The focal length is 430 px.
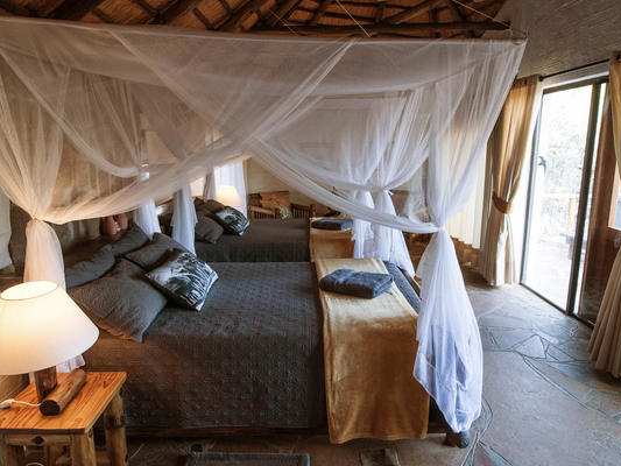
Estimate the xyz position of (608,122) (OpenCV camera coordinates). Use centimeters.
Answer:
(234, -87, 341)

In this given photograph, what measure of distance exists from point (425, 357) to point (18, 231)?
2169 mm

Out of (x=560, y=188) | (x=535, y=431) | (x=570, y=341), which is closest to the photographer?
(x=535, y=431)

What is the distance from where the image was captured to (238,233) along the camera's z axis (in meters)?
4.41

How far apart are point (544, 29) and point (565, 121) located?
33.9 inches

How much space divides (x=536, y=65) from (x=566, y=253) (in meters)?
1.85

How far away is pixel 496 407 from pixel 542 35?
3.36 meters

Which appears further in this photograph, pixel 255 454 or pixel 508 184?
pixel 508 184

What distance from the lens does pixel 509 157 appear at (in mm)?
4529

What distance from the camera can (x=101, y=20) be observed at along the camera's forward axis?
2.51 m

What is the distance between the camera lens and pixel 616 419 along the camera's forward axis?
2.51 m

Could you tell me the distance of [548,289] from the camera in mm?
4454

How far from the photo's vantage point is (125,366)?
216cm

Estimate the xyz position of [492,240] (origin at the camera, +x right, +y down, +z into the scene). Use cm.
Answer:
(201, 8, 480)

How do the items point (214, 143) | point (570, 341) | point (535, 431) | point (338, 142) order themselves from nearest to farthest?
point (214, 143) < point (535, 431) < point (338, 142) < point (570, 341)

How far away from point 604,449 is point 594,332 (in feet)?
3.52

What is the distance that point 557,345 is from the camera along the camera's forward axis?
3.40 m

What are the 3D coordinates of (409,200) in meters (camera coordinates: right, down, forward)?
(0.60, -0.20, 2.65)

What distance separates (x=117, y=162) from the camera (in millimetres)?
2179

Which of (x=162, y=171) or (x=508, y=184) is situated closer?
(x=162, y=171)

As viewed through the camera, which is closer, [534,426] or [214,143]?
[214,143]

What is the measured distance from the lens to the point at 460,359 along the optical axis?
2.18 meters

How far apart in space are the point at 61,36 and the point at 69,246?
1.42 meters
